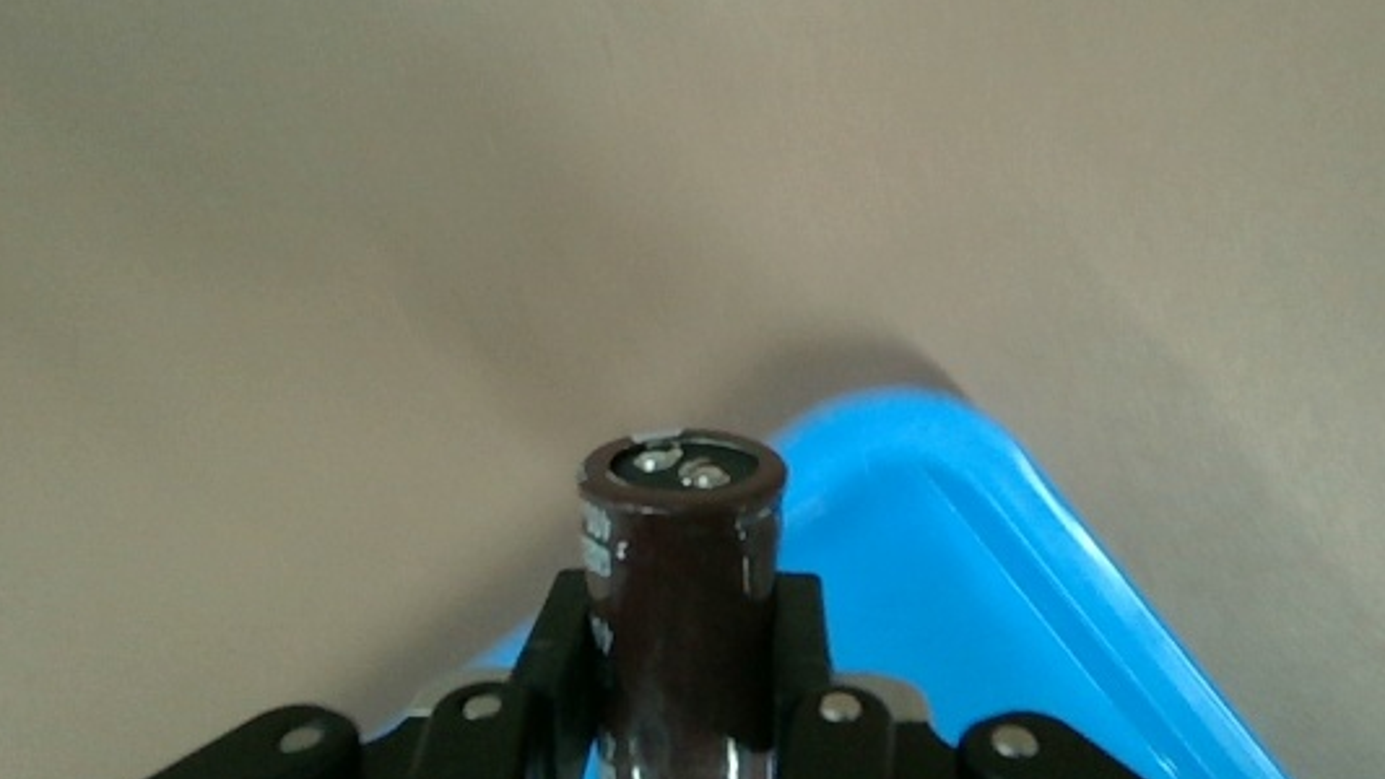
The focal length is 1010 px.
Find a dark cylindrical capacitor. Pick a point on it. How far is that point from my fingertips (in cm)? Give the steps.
Where the fingertips would meet: at (685, 666), depth ~ 16.4 cm
Dark cylindrical capacitor: at (679, 502), depth ~ 13.1 cm
Forward = object depth - fingertip depth = 13.1 - 16.4 = -3.3 cm
Right of the fingertips ~ 0.1 cm
Down from the fingertips ~ -3.4 cm
Straight-line distance = sqrt(forward**2 + right**2 + down**2) = sqrt((-3.3)**2 + 0.1**2 + (-3.4)**2) = 4.7 cm
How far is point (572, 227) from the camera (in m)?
0.26
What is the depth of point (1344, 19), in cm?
23.6
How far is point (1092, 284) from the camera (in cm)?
24.9
